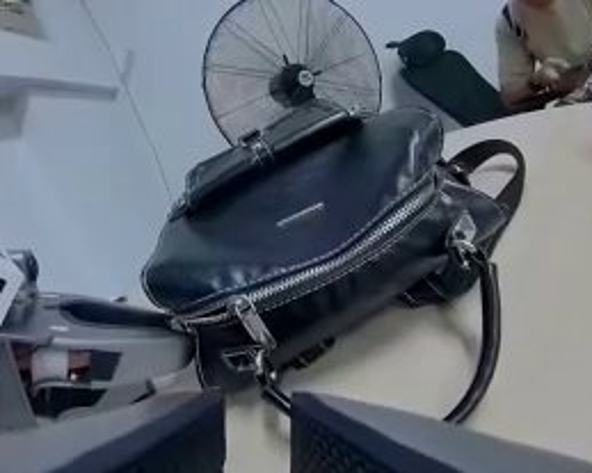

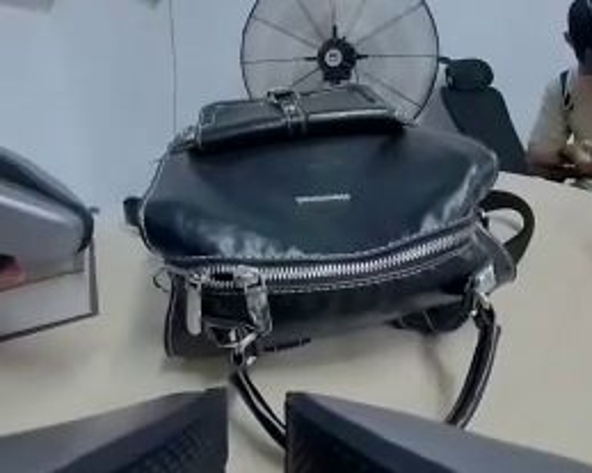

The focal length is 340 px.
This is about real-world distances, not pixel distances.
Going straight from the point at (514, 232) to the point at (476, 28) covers 60 inches.
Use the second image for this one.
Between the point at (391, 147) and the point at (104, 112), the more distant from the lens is the point at (104, 112).
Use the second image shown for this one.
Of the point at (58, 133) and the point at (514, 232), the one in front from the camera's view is the point at (514, 232).
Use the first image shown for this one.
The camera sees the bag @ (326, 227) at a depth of 9 inches.
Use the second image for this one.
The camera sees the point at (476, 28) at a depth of 55 inches.
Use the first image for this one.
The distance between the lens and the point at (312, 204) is 10 inches.
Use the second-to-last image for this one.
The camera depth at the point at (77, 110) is 49 inches.
